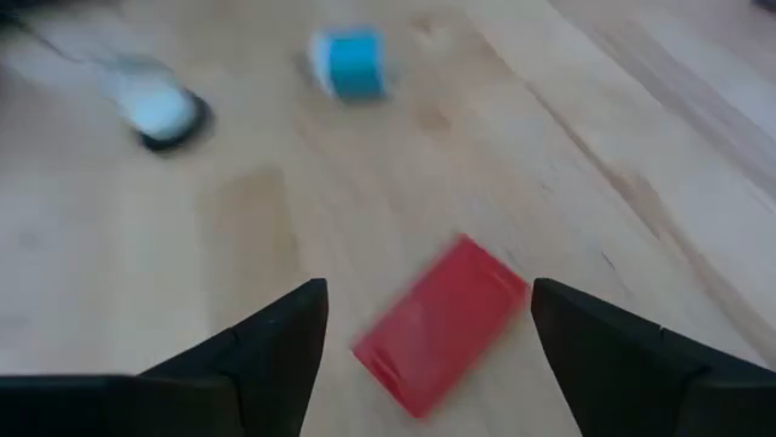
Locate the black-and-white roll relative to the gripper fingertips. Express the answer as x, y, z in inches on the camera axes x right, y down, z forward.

-5.5, -3.2, 4.4

